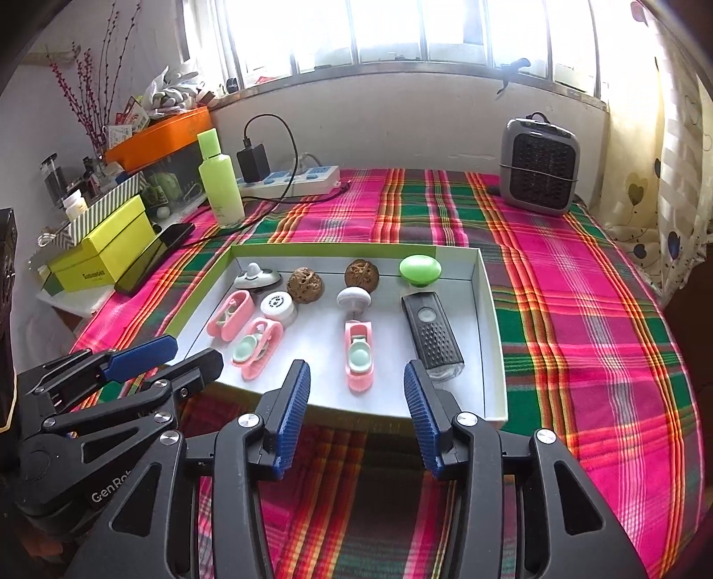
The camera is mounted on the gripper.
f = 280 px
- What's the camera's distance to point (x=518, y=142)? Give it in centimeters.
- ~26.8cm
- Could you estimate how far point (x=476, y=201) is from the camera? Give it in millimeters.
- ~351mm
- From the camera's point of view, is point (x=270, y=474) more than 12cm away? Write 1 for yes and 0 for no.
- 0
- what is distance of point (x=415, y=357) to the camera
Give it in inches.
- ~7.3in
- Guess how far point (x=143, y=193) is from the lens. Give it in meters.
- ~0.471m
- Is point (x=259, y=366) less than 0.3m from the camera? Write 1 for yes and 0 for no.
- 1
